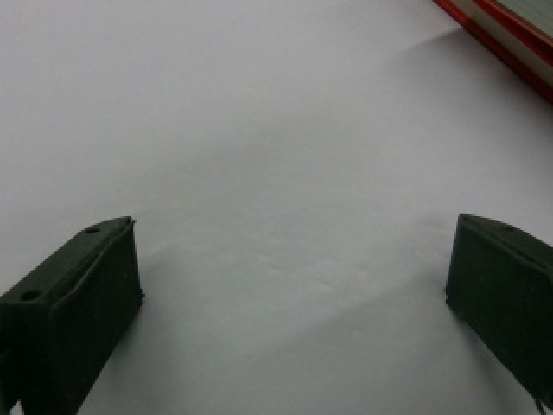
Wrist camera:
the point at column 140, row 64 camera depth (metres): 0.142
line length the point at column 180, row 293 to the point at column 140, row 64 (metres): 0.092
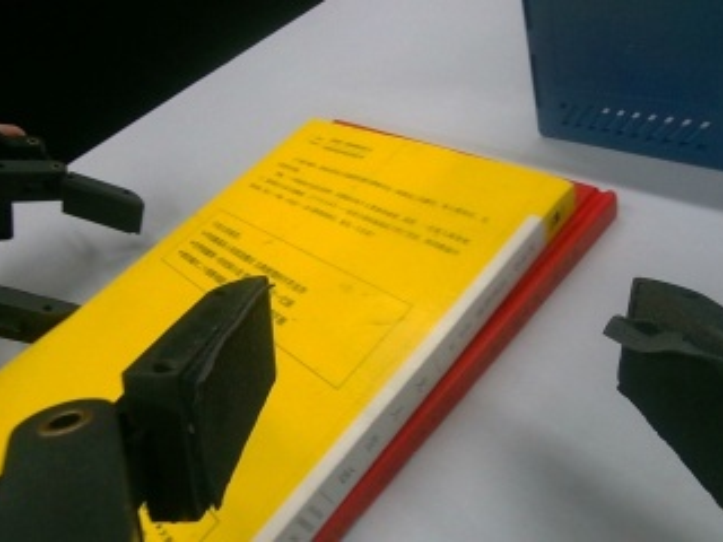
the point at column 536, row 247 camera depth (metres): 0.159
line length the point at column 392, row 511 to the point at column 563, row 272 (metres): 0.096
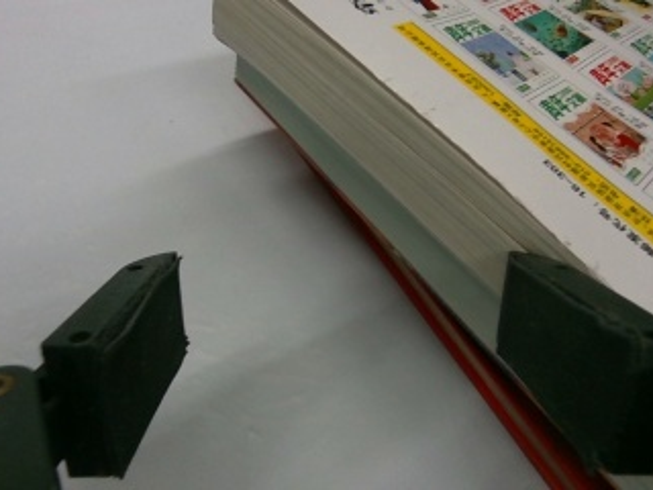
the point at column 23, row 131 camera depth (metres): 0.159
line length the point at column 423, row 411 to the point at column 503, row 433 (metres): 0.026
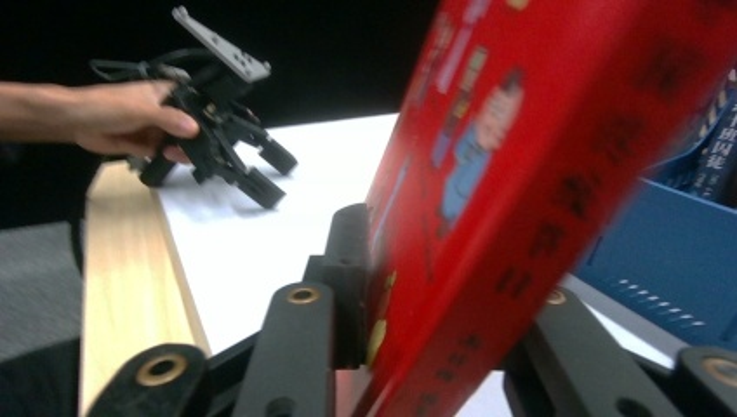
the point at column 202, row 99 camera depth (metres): 0.330
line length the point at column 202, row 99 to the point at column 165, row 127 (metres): 0.041
